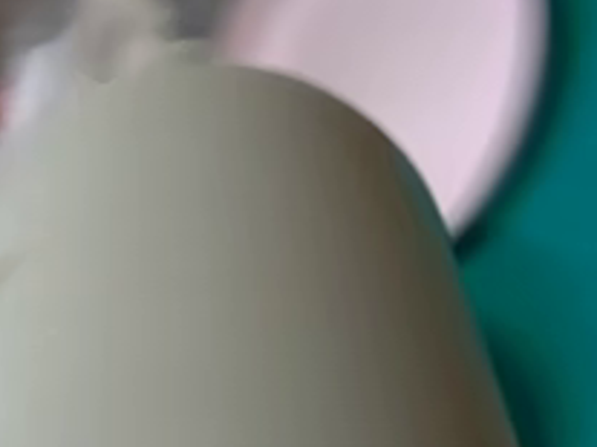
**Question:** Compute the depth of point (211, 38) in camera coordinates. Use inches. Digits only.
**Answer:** 21.2

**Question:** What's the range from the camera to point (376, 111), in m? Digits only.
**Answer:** 0.423

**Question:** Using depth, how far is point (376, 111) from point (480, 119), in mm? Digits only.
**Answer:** 59

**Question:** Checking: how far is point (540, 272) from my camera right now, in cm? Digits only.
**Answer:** 34.7

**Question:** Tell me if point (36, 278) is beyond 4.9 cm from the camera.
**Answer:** yes

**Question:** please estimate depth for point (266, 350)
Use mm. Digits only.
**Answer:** 79

